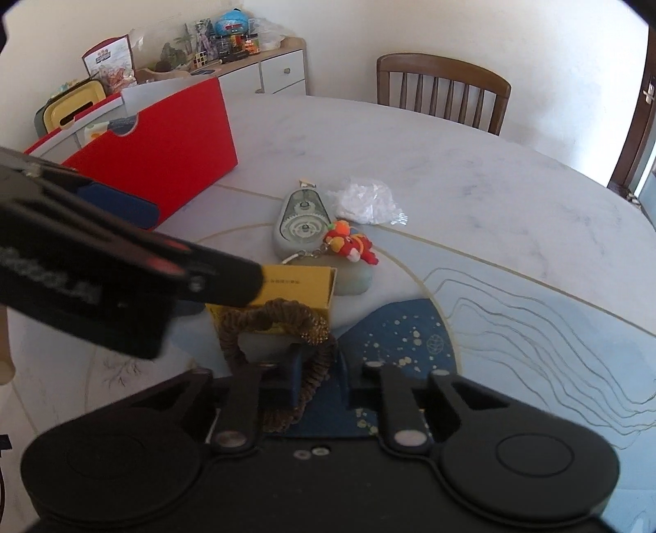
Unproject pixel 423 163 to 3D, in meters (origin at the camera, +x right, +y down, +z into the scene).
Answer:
(0.114, -0.128, 0.309)

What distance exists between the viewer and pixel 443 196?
0.881ft

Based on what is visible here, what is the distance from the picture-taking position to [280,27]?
0.894 meters

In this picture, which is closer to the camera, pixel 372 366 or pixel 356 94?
pixel 372 366

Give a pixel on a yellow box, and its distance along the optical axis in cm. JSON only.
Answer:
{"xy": [301, 285], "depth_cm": 16.6}

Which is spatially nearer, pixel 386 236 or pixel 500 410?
pixel 500 410

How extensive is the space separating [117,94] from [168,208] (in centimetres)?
30.6

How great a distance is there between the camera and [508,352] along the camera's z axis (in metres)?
0.163

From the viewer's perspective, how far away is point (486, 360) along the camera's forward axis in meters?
0.162

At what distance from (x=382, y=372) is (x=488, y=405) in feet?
0.114

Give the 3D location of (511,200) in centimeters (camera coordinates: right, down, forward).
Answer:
(19.7, -8.1, 26.4)

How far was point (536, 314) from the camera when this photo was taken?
0.586 ft

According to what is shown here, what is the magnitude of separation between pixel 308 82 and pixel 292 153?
3.273 feet

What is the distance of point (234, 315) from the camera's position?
14.8cm

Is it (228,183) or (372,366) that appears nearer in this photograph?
(372,366)

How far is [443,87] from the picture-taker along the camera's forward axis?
2.717ft

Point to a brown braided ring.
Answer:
(283, 328)

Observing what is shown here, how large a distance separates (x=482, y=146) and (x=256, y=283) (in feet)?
1.229

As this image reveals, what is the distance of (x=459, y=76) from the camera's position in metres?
0.750
